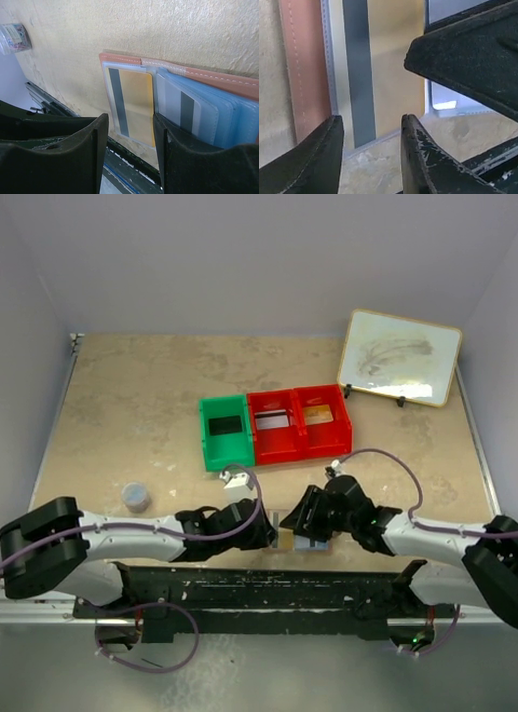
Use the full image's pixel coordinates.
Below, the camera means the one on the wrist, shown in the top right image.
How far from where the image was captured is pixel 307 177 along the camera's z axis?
0.086 meters

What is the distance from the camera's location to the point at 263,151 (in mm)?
166

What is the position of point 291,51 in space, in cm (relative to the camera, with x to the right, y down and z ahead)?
(-4.0, -1.9, 15.8)

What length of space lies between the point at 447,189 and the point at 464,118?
15.6 cm

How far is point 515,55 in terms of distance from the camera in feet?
0.439

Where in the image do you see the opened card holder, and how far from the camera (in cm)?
(305, 46), 16.0 cm

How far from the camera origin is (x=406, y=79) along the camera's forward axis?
0.620 ft

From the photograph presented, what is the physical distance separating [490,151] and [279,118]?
0.146 metres

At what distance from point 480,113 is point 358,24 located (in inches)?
4.33

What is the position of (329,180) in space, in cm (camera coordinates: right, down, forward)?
(-1.6, 2.2, 10.6)

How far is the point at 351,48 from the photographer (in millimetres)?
164

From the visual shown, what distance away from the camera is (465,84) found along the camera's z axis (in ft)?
0.464

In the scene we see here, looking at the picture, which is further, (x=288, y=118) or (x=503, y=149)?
(x=503, y=149)

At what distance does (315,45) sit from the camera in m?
0.162

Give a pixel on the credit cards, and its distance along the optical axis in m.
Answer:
(388, 46), 0.175 m

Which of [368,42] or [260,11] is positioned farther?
[368,42]

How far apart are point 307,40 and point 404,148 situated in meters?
0.072

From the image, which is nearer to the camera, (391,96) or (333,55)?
(333,55)

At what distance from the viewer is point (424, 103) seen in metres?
0.204
